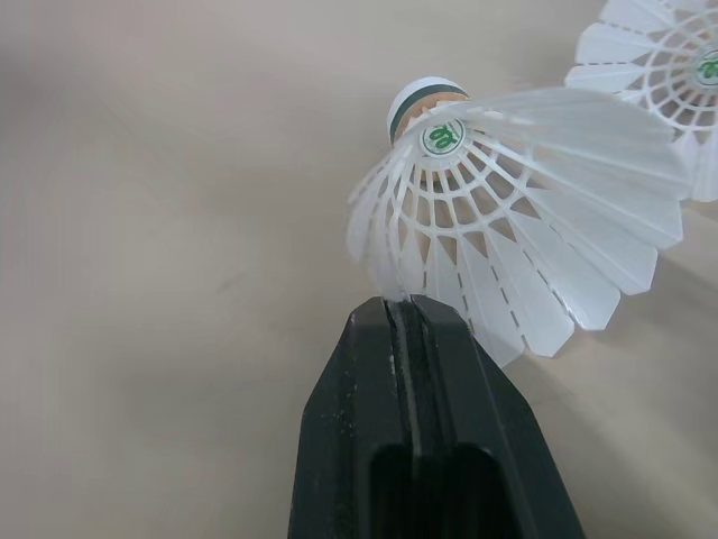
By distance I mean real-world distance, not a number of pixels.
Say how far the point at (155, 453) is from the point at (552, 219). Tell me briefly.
Estimated: 0.105m.
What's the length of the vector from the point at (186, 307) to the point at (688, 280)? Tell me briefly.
The distance is about 0.122m.
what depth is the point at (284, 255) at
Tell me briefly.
I'd say 0.105m.
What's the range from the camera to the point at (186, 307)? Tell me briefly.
Maybe 0.097m.
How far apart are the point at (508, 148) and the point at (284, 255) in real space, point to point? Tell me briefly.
That's roughly 0.069m.
